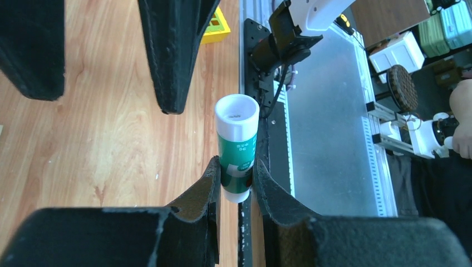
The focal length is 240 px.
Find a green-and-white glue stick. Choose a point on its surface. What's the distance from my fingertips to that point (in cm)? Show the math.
Where the fingertips would meet: pixel (238, 164), depth: about 14.9 cm
Green-and-white glue stick: pixel (236, 108), depth: about 10.5 cm
Forward = object depth - fingertip depth = 10.5 - 14.9 = -4.4 cm
Right of the fingertips: about 0.0 cm
Down from the fingertips: about -2.9 cm
Total distance = sqrt(forward^2 + right^2 + down^2) = sqrt((-4.4)^2 + 0.0^2 + (-2.9)^2) = 5.3 cm
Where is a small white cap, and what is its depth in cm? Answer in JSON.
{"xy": [235, 197], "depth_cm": 14.6}
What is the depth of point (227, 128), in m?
0.101
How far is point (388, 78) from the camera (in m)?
1.535
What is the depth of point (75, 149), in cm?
28.1
